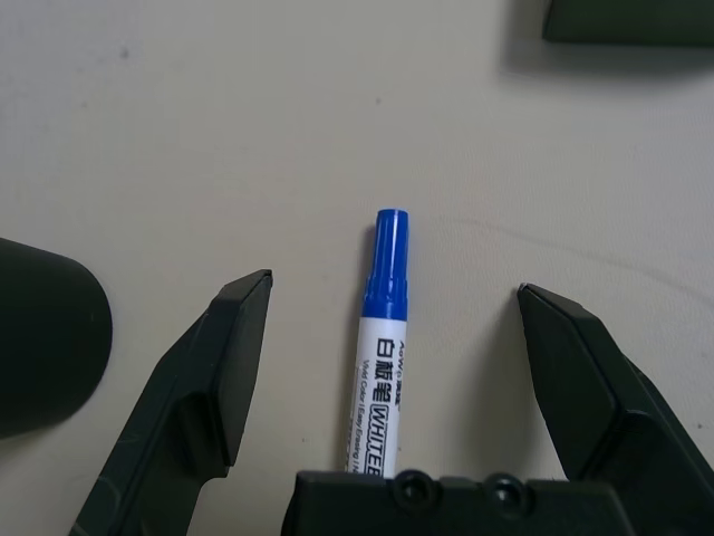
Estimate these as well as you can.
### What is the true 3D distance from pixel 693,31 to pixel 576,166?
4.8 cm

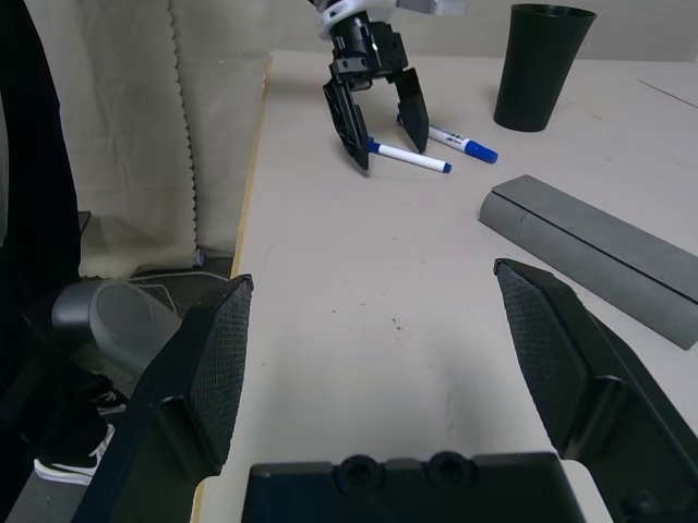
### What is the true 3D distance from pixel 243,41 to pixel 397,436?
112.0 cm

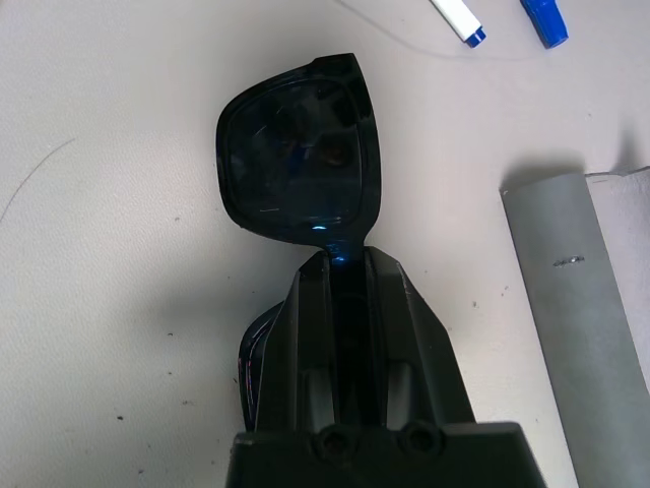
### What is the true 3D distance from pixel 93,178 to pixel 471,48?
17.9 cm

